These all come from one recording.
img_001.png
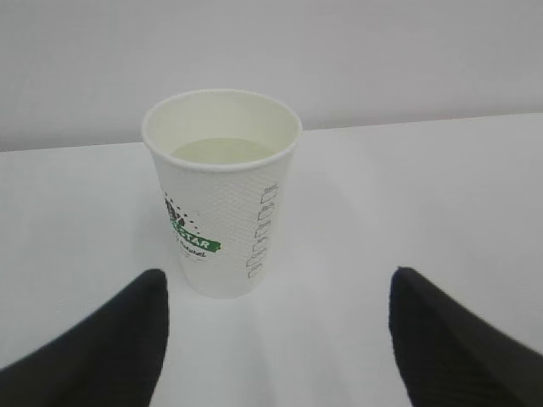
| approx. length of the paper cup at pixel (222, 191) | 12 cm |
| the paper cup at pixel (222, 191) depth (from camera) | 21 cm |
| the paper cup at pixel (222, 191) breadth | 7 cm |
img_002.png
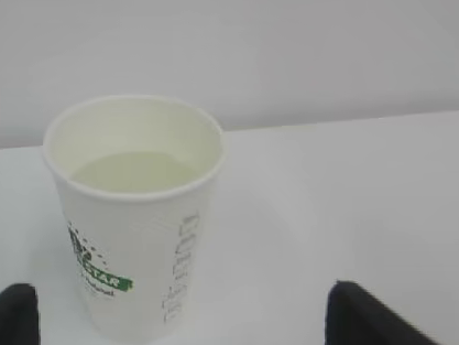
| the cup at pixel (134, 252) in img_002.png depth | 25 cm |
